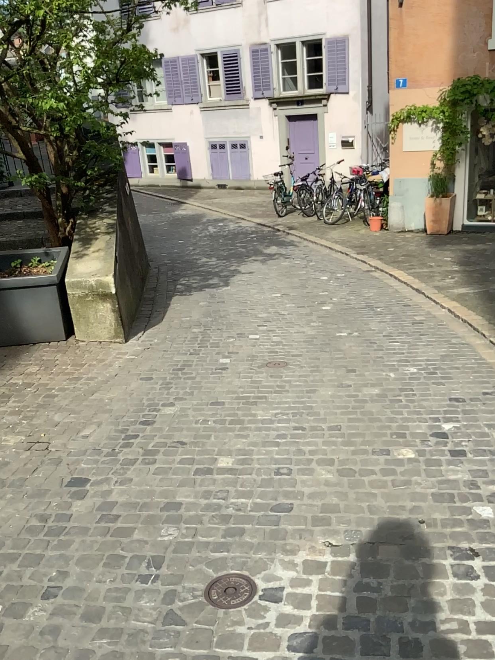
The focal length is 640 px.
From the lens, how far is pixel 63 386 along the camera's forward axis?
177 inches

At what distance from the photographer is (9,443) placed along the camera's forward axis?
3.65m

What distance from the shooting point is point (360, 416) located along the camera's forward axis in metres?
3.69

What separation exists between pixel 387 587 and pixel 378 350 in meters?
2.78

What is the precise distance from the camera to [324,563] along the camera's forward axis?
2.40m

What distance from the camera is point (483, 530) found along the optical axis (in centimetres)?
251

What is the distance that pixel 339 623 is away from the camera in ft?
6.87

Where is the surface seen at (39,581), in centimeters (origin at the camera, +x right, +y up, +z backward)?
(-78, -95, -243)

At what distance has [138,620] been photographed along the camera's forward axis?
2.19 meters

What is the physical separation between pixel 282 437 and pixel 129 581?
1.32m

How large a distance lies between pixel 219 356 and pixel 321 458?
1.88 meters

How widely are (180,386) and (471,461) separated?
203cm

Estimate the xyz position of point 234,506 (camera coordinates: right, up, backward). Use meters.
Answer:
(-0.06, -0.78, -2.85)

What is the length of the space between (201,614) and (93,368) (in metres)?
2.89

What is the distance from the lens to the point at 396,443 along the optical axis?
10.9 ft

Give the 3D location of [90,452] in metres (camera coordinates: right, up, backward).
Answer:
(-0.85, -0.66, -3.46)

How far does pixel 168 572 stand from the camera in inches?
95.6
